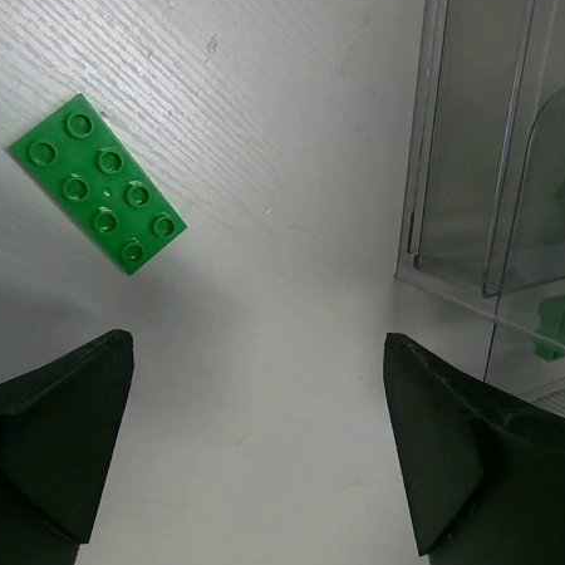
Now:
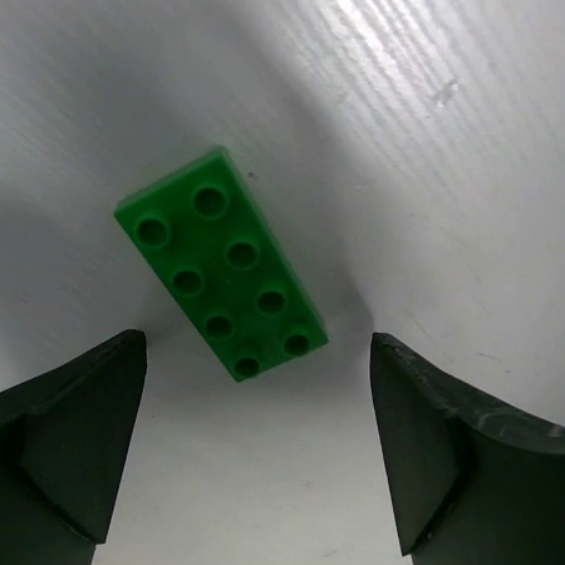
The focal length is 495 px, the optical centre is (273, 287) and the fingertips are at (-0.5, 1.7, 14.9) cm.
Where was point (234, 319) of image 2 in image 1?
[115, 214]
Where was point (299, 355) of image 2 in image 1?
[169, 236]
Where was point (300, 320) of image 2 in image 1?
[163, 209]
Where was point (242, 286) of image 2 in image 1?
[115, 189]
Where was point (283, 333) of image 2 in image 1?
[153, 220]
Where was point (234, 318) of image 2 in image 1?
[114, 214]
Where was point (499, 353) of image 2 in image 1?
[304, 223]
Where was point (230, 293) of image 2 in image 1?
[107, 195]
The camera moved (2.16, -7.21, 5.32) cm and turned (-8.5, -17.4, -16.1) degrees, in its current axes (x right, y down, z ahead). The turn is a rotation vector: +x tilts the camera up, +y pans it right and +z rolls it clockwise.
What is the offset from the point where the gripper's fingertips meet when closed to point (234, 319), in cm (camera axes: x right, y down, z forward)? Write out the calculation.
Match in image 1: (115, 214)
Lens distortion: small
Without the rotation = (115, 214) rotated by (8.5, 17.4, 16.1) degrees = (302, 121)
Disparity in y = 121 − 319 = -198 px
Pixels from centre = 121 − 287 = -166 px
Depth = (focal length × move down − pixels from centre × move ahead) ÷ disparity = (495 × (-7.21) − (-166) × 5.32) ÷ (-198) = (-3568.95 − (-883.12)) ÷ (-198) = -2685.83 ÷ (-198) = 13.6 cm
Right of the camera = (x − centre x) × depth ÷ focal length = (234 − 273) × 13.6 ÷ 495 = -1.1 cm
Down from the camera = (y − centre y) × depth ÷ focal length = (319 − 287) × 13.6 ÷ 495 = 0.9 cm
Offset = (right, down, depth) − fingertips = (-1.1, 0.9, 13.6) − (-0.5, 1.7, 14.9) = (-0.6, -0.8, -1.3) cm
Between the fingers? maybe
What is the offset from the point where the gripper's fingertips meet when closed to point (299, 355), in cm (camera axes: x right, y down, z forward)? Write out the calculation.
Match in image 1: (169, 236)
Lens distortion: small
Without the rotation = (169, 236) rotated by (8.5, 17.4, 16.1) degrees = (348, 155)
Disparity in y = 155 − 355 = -200 px
Pixels from centre = 155 − 287 = -132 px
Depth = (focal length × move down − pixels from centre × move ahead) ÷ disparity = (495 × (-7.21) − (-132) × 5.32) ÷ (-200) = (-3568.95 − (-702.24)) ÷ (-200) = -2866.71 ÷ (-200) = 14.3 cm
Right of the camera = (x − centre x) × depth ÷ focal length = (299 − 273) × 14.3 ÷ 495 = 0.8 cm
Down from the camera = (y − centre y) × depth ÷ focal length = (355 − 287) × 14.3 ÷ 495 = 2.0 cm
Offset = (right, down, depth) − fingertips = (0.8, 2.0, 14.3) − (-0.5, 1.7, 14.9) = (1.3, 0.3, -0.6) cm
Between the fingers? yes
